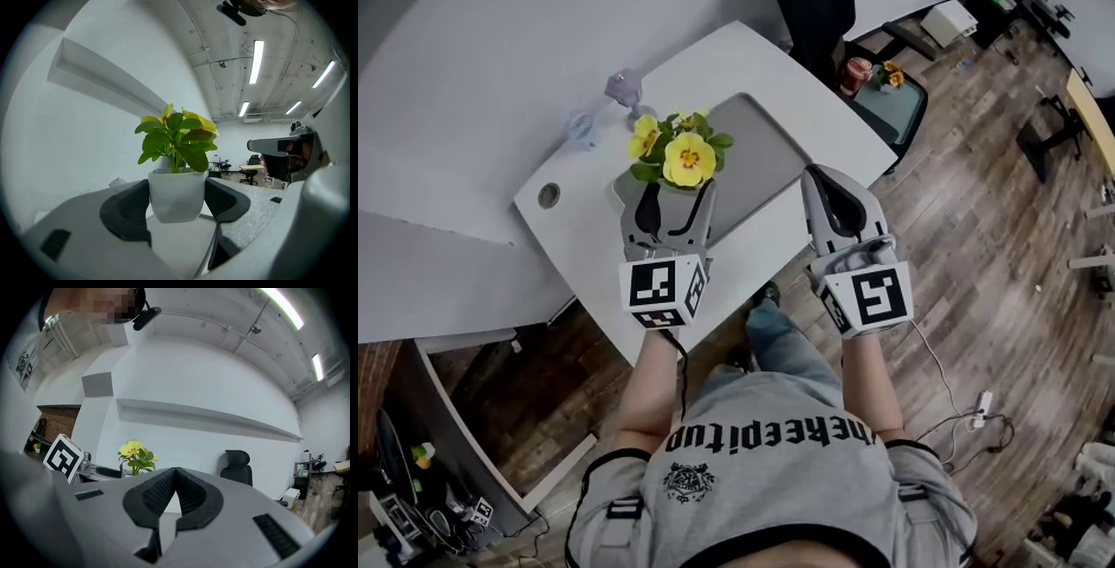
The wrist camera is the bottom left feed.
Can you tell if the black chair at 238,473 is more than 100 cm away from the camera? no
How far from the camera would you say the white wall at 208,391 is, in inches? The depth is 28.4 in.
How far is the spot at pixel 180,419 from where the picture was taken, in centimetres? Maybe 78.3 cm.
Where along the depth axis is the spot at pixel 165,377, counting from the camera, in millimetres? 714 mm.
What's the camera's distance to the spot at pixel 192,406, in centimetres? The depth is 66.0 cm.
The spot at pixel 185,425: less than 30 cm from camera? no
